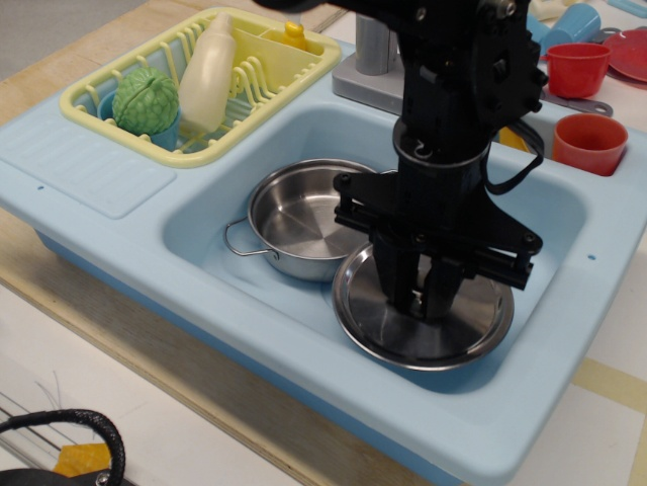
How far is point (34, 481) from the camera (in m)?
0.269
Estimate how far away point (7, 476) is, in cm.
27.1
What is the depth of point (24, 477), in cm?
27.0
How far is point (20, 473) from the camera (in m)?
0.271
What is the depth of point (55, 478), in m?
0.269
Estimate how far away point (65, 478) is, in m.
0.269
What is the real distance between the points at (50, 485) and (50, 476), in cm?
0.4
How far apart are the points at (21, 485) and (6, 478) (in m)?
0.009
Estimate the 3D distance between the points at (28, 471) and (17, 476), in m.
0.005
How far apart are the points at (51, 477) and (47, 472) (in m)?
0.003
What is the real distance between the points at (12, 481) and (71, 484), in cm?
2.7
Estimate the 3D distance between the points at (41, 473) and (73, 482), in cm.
1.6
